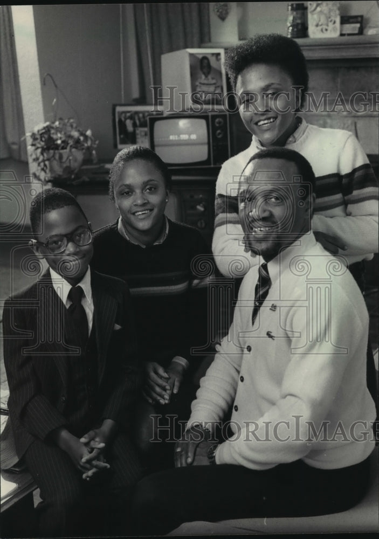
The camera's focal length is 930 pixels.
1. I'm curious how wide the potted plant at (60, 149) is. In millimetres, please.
331 millimetres
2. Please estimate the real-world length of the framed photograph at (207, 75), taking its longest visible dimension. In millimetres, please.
270 millimetres
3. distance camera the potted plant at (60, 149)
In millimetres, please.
4737 millimetres
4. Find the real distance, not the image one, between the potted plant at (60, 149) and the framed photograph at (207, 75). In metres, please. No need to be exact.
0.84 metres
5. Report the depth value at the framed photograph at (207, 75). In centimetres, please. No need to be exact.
456 centimetres
